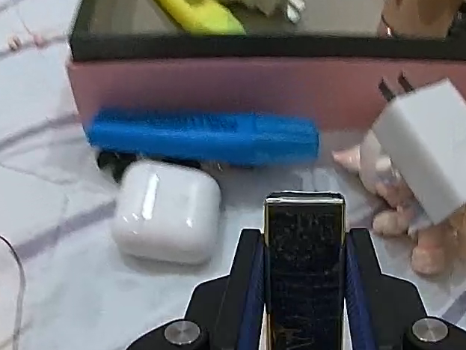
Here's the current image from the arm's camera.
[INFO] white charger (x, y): x=442, y=160
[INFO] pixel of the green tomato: Green tomato not found
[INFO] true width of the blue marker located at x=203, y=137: 0.02 m
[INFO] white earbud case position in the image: x=165, y=213
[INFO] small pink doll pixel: x=431, y=239
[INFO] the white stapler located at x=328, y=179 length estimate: Not in frame
